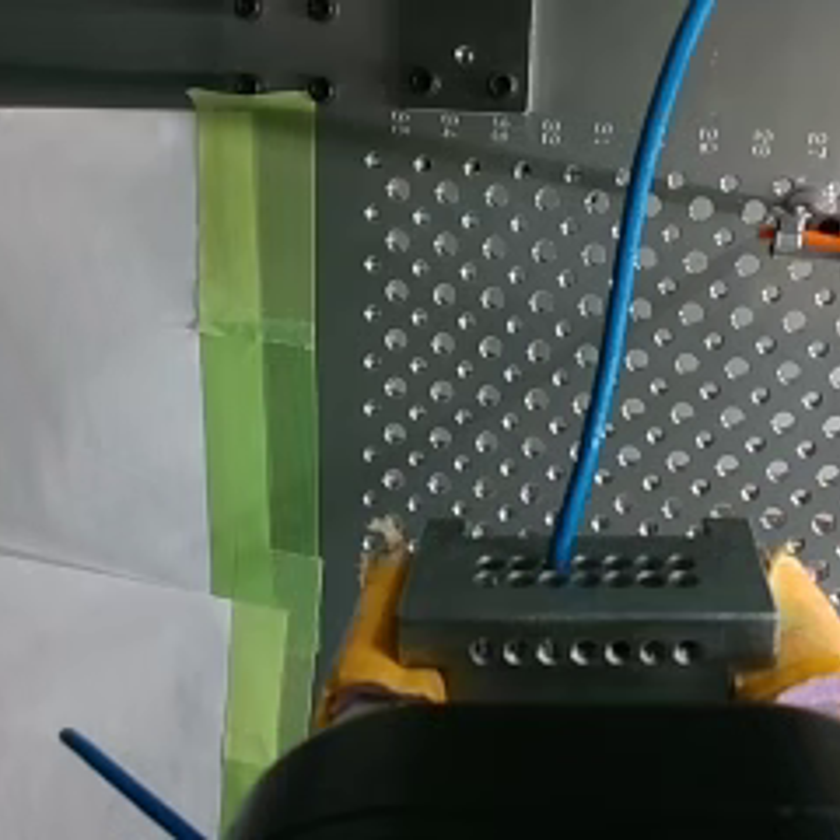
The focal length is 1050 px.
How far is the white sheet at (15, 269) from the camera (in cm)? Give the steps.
Actual span ≈ 19.5 cm
Edges: (15, 113), (15, 551)
Apparent span = 551 − 113 = 438 px
Distance from the camera = focal length × actual span / apparent span = 1050 × 19.5 / 438 = 46.7 cm
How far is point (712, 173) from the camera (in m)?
0.398
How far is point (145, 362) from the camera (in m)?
0.453
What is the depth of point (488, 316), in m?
0.425
